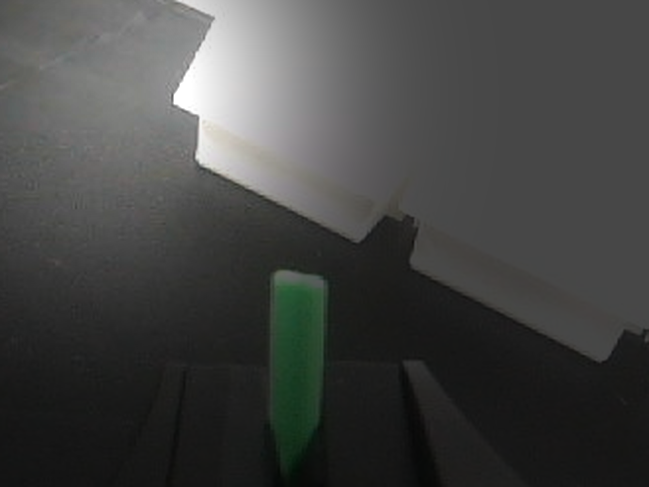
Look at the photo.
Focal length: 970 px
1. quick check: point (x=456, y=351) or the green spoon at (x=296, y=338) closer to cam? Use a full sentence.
Between the green spoon at (x=296, y=338) and point (x=456, y=351), the nearer to the camera turns out to be the green spoon at (x=296, y=338).
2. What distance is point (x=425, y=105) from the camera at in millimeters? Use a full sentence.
From the viewpoint of this photo, point (x=425, y=105) is 578 mm away.
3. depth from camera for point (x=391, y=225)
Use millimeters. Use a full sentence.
The scene depth at point (x=391, y=225) is 647 mm.
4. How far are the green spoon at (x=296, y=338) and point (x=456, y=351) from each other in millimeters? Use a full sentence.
The segment joining the green spoon at (x=296, y=338) and point (x=456, y=351) has a length of 472 mm.
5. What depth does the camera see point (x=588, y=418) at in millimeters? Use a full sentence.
Looking through the camera, point (x=588, y=418) is about 546 mm away.
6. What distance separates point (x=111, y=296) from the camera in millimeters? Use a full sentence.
From where the picture was taken, point (x=111, y=296) is about 536 mm away.
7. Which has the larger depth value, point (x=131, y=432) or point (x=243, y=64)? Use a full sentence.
When point (x=131, y=432) and point (x=243, y=64) are compared by camera distance, the farther is point (x=243, y=64).
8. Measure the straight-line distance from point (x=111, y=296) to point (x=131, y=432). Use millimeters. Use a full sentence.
Between point (x=111, y=296) and point (x=131, y=432), the distance is 94 mm.
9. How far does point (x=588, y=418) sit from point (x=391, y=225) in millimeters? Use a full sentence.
Measured point to point, point (x=391, y=225) and point (x=588, y=418) are 178 mm apart.
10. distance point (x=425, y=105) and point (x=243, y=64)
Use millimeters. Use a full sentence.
The direct distance between point (x=425, y=105) and point (x=243, y=64) works out to 123 mm.
